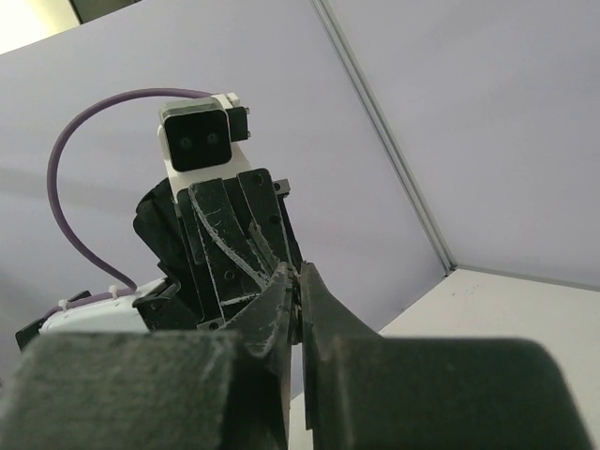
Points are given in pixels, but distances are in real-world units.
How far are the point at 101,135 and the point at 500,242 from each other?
901mm

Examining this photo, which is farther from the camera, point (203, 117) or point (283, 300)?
point (203, 117)

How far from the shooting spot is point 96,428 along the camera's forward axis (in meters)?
0.03

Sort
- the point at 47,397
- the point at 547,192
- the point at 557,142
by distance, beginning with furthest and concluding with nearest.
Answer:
the point at 547,192 → the point at 557,142 → the point at 47,397

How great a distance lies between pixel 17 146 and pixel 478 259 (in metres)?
1.06

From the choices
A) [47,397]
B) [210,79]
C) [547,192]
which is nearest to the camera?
[47,397]

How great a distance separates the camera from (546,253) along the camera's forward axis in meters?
0.74

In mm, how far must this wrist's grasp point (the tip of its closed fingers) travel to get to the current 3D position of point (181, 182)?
143

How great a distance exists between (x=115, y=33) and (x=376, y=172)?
677mm

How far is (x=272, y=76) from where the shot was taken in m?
0.87

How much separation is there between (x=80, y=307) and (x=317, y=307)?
439 mm

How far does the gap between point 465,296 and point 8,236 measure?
0.97m

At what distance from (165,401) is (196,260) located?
203 millimetres

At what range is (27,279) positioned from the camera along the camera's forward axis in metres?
0.71

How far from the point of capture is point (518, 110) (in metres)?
0.63

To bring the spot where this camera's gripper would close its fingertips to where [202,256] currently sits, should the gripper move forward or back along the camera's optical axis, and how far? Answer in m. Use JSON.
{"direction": "forward", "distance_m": 0.078}

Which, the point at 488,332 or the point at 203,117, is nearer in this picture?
the point at 203,117

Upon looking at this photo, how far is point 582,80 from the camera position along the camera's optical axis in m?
0.53

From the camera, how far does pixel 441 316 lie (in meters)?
0.82

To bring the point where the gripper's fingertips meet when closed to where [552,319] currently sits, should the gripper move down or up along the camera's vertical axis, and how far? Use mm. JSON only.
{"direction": "down", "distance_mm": 147}

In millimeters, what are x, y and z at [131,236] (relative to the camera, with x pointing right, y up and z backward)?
(-359, -19, -767)

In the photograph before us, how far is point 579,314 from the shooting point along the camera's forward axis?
0.63 metres

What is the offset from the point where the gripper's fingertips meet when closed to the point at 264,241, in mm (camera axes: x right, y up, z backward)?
(-19, 10, -54)

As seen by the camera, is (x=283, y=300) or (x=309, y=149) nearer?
(x=283, y=300)

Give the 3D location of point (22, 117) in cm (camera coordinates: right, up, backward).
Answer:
(-54.6, 21.5, -70.5)

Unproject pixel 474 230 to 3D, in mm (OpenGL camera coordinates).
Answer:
(423, -6, -885)

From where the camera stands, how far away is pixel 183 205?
0.762 ft
